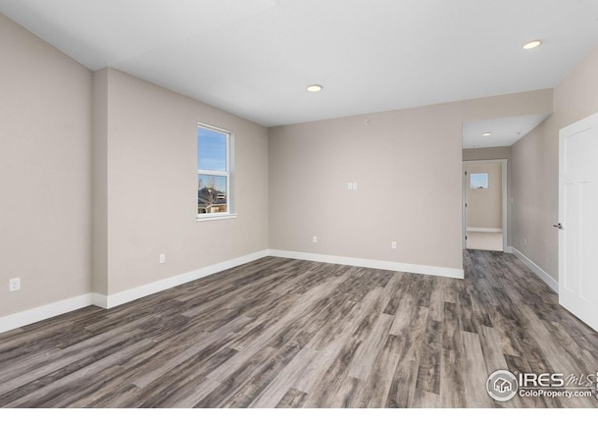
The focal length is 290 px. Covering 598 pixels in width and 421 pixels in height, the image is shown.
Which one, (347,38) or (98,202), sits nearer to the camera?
(347,38)

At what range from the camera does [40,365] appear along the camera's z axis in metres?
2.01

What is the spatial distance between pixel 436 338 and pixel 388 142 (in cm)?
319

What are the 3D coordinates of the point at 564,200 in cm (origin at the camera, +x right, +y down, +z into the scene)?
(282, -11, 315)

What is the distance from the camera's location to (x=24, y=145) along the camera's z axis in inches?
103

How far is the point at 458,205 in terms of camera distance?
14.2 feet

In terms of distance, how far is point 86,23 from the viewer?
2.42 meters

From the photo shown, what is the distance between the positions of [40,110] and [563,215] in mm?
5399

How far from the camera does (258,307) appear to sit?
313 cm

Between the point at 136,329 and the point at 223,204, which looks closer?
the point at 136,329

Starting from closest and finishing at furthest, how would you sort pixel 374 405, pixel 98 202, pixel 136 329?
pixel 374 405 → pixel 136 329 → pixel 98 202

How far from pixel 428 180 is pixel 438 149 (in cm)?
47

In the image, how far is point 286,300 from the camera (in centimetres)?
335

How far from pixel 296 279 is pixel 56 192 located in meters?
3.00

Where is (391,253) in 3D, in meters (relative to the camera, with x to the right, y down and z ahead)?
(1.51, 0.71, 4.80)

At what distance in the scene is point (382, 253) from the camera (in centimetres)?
486

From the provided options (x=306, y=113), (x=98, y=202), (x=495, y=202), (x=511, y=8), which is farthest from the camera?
(x=495, y=202)

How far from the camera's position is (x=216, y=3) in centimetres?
214

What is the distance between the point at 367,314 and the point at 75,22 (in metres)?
3.75

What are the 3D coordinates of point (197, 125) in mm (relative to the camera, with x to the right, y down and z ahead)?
(-1486, -1248, 4222)

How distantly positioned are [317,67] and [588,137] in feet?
8.73

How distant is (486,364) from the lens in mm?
2071

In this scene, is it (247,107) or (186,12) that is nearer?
(186,12)
